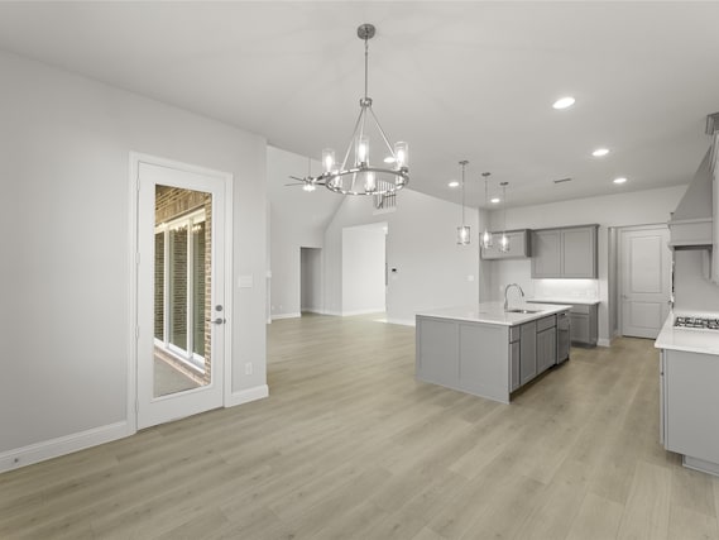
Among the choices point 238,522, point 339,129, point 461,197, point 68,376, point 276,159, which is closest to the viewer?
point 238,522

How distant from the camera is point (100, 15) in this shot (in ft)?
6.59

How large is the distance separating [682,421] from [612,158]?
338 cm

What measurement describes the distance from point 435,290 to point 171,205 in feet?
22.0

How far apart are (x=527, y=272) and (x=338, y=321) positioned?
16.0 feet

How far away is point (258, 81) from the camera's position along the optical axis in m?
2.76

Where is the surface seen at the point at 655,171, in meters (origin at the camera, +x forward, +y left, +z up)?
(5.35, -4.27, 1.43)

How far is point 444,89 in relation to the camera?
2.92 m

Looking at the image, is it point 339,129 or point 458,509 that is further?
point 339,129

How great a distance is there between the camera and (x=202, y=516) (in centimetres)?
198

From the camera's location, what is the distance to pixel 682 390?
8.70 ft

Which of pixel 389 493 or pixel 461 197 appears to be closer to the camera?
pixel 389 493

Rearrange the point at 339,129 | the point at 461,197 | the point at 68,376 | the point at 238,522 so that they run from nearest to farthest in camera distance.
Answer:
1. the point at 238,522
2. the point at 68,376
3. the point at 339,129
4. the point at 461,197

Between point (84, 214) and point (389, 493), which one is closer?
point (389, 493)

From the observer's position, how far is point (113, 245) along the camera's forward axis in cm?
280

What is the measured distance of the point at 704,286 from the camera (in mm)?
4565

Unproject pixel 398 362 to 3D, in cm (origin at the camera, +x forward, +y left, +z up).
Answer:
(550, -59, -142)

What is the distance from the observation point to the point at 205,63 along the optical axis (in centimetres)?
252

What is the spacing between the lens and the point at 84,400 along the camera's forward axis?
8.70 feet

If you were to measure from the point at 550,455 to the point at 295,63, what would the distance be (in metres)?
3.47

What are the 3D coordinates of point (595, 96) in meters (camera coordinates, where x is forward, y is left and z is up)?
(3.08, -1.98, 1.46)

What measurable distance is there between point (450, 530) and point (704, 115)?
4189mm

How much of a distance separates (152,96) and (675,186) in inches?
308
